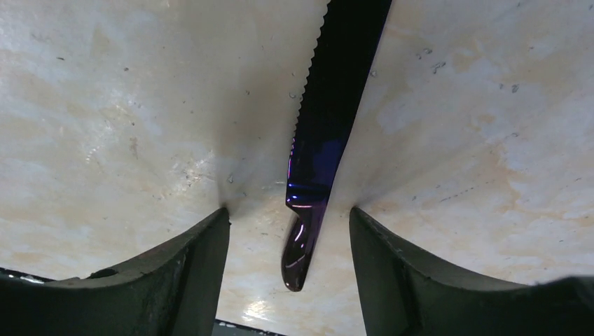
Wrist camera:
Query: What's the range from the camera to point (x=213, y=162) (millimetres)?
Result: 122 millimetres
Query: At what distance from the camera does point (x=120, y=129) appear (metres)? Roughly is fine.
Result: 0.11 metres
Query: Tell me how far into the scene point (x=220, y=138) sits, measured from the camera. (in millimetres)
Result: 112 millimetres
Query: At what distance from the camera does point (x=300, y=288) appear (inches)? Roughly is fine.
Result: 8 inches
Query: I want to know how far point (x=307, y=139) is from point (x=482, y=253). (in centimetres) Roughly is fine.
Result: 14 centimetres
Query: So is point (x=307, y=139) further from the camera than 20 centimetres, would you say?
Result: No
